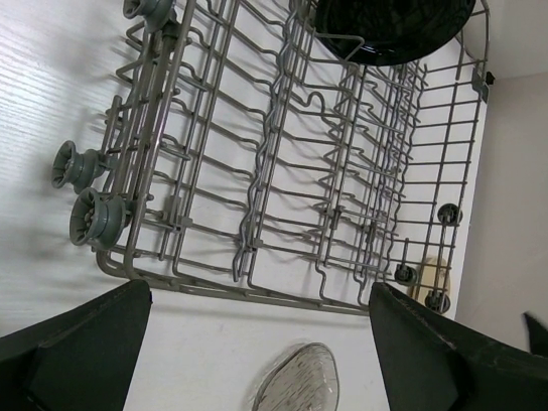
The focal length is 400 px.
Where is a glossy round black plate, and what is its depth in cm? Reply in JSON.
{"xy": [401, 30], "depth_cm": 39.1}
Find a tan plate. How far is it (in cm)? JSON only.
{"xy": [430, 267], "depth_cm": 54.4}
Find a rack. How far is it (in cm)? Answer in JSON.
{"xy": [277, 171], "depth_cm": 40.3}
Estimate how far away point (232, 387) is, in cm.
39.4
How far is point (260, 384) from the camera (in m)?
0.423
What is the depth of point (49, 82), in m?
0.250
